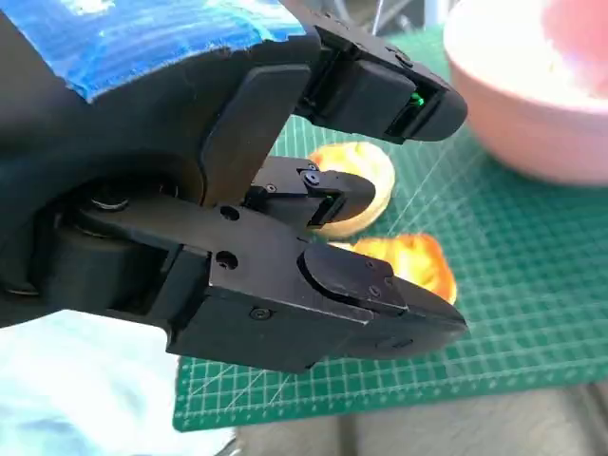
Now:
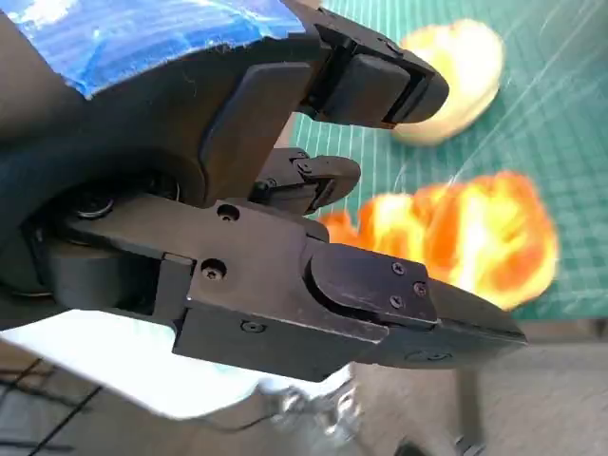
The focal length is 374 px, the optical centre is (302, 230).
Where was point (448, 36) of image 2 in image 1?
[355, 153]
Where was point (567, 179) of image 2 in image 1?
hidden
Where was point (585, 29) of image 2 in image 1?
[446, 159]
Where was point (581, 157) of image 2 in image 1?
[452, 263]
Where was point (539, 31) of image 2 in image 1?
[415, 153]
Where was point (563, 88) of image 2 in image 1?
[436, 204]
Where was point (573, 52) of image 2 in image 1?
[439, 176]
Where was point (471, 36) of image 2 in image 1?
[373, 158]
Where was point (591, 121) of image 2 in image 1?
[456, 234]
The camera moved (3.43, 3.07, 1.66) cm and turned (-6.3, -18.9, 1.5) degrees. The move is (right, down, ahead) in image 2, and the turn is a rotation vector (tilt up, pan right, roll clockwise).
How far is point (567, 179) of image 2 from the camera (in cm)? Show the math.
Same point in image 1: hidden, so can't triangulate
Depth by eye ≈ 18.5 cm
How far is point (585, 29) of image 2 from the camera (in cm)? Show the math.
Same point in image 1: (446, 159)
Lens distortion: small
Corrected for the turn = (446, 159) rotated by (6.3, 18.9, -1.5) degrees = (621, 87)
Parallax in y = 87 - 29 = 58 px
Pixels from centre = 87 - 230 = -143 px
Depth = (focal length × move down - pixels from centre × move ahead) / parallax = (374 × 3.07 - (-143) × 1.66) / 58 = (1148.18 - (-237.38)) / 58 = 1385.56 / 58 = 23.9 cm
